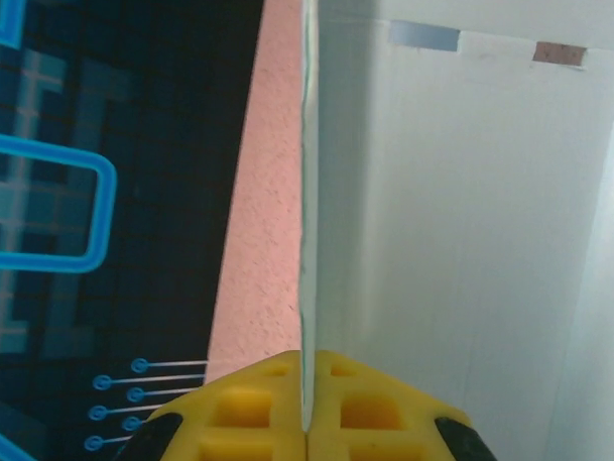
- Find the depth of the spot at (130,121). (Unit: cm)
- 43.8 centimeters
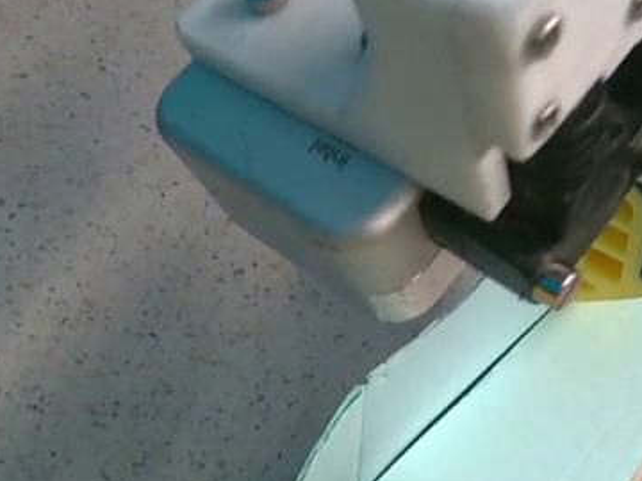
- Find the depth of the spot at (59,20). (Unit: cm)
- 38.3 centimeters
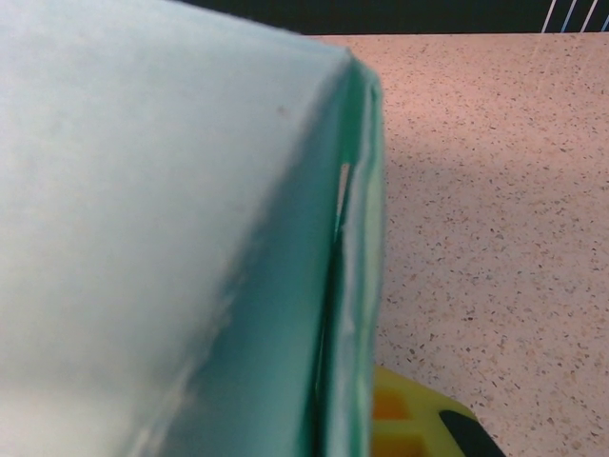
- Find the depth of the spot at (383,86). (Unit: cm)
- 38.5 centimeters
